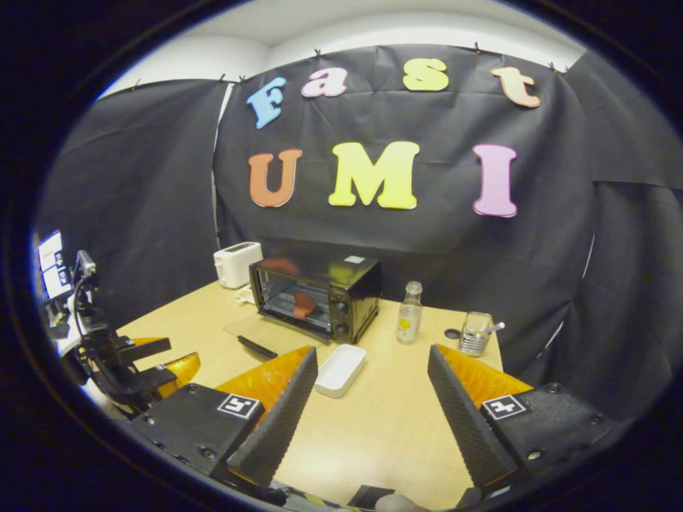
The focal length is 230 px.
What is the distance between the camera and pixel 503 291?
0.70 meters

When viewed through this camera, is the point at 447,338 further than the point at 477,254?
No

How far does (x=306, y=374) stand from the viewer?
114 mm

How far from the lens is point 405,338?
1.778ft

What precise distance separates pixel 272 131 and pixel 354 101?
1.403 ft

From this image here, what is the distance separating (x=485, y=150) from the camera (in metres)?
0.60

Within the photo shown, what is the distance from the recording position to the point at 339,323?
0.53 metres

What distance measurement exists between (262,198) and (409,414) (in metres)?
1.14

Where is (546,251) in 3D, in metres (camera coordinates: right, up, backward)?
(0.745, 0.028, -0.579)

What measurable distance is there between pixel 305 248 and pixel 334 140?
56.9cm

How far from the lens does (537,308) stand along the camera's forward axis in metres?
0.63

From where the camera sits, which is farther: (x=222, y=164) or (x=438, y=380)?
(x=222, y=164)

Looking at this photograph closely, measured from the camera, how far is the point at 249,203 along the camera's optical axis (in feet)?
3.65

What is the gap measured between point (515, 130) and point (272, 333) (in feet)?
3.79

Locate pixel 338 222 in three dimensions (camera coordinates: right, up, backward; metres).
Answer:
(-0.015, 0.162, -0.949)

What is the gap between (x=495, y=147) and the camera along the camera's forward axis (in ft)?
1.91

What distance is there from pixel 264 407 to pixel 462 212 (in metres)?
0.83

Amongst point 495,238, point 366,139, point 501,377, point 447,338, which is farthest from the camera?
point 366,139

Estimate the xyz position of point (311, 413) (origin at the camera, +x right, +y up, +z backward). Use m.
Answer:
(-0.072, -0.342, -0.335)

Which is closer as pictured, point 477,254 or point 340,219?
point 477,254

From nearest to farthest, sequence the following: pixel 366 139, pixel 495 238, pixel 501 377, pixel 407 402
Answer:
pixel 501 377, pixel 407 402, pixel 495 238, pixel 366 139

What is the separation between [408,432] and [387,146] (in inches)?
39.20

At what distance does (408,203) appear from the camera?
80.3 centimetres
